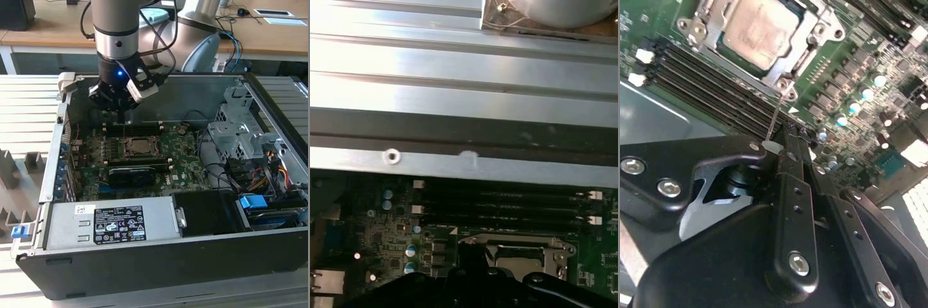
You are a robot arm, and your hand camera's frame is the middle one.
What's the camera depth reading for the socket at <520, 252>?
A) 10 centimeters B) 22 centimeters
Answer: B
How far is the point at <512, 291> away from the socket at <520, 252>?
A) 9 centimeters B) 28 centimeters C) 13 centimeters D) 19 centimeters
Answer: C
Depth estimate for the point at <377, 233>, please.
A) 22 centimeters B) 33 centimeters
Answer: A
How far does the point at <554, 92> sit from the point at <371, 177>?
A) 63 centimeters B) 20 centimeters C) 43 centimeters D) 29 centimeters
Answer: B
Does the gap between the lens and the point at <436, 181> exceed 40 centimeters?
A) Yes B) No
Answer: B
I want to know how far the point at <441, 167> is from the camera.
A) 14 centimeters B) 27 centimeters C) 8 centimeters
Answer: C
